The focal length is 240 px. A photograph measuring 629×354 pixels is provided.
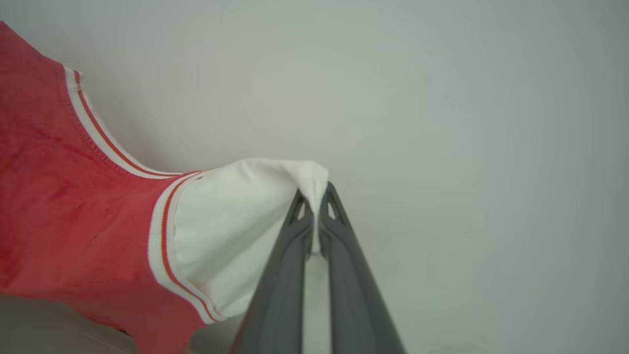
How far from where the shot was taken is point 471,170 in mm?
254

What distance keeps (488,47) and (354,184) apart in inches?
6.94

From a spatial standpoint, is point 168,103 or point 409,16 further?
point 168,103

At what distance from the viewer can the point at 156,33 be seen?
0.803ft

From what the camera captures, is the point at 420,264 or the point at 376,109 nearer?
the point at 376,109

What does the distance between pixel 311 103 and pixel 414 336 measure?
0.392 meters

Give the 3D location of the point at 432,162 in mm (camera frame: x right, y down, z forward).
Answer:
(129, -12, 258)

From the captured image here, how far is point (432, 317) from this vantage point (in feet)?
1.157

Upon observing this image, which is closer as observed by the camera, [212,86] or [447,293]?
[212,86]

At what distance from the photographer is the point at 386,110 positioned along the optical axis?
0.242m

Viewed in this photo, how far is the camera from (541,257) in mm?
286

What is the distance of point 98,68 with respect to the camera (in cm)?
26.5

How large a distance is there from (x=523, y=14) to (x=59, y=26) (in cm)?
46.2

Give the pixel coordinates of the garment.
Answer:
(74, 212)

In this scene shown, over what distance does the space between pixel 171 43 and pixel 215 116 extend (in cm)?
8.4

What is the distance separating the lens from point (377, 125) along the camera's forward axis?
0.252m

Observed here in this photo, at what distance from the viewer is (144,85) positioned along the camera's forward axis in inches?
10.54

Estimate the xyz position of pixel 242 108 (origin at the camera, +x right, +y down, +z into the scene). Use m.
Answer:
(-0.077, -0.072, 0.265)
